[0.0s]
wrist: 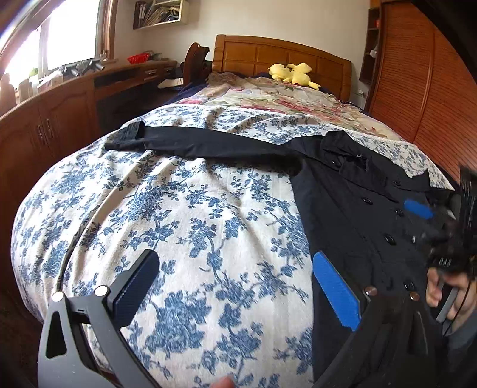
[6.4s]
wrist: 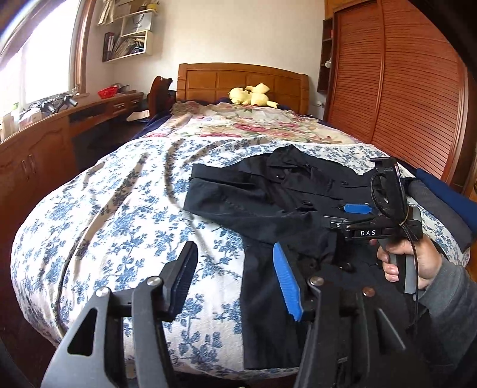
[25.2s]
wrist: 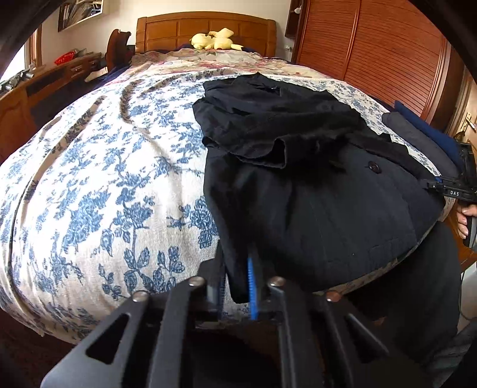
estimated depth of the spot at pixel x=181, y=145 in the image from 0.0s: 34.3 cm.
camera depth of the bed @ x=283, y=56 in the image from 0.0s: 136.9 cm.
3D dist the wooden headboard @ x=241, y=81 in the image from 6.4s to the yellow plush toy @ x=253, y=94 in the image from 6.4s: 24.2 cm.
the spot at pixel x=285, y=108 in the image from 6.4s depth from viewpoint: 165.0 cm.
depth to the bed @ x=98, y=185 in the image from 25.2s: 15.3 cm.
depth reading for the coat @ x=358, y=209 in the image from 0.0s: 25.2 cm.
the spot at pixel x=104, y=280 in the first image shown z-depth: 13.6 cm.
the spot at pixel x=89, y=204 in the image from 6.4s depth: 32.4 cm.
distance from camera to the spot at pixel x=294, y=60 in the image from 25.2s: 138.9 cm.
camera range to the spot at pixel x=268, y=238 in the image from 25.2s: 13.2 cm.
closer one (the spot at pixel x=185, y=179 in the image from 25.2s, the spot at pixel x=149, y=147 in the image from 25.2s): The spot at pixel x=185, y=179 in the image from 25.2s.
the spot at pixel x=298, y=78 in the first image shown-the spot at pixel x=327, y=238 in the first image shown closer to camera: The spot at pixel x=327, y=238 in the first image shown.
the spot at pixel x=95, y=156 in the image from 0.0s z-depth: 32.4 cm.
